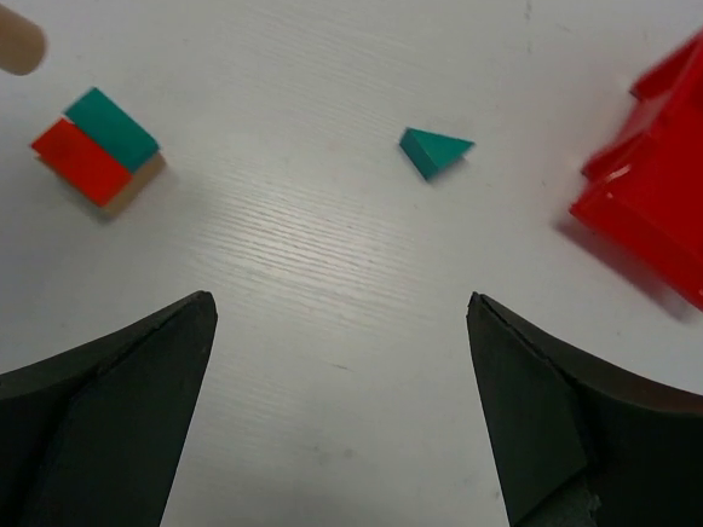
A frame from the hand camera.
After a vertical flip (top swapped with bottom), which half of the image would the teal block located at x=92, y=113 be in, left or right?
Left

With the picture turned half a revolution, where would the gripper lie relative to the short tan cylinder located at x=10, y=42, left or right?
Left

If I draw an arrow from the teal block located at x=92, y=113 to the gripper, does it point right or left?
Right

